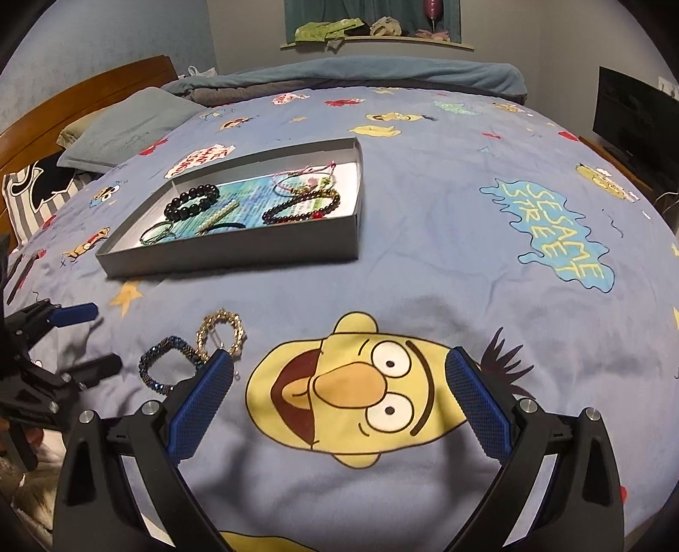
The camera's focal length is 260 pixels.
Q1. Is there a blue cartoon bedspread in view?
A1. yes

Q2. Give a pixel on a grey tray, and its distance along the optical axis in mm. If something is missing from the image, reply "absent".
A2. (237, 260), 191mm

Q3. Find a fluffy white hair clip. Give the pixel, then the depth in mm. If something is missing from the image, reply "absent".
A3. absent

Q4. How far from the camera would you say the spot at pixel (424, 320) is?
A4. 145mm, roughly.

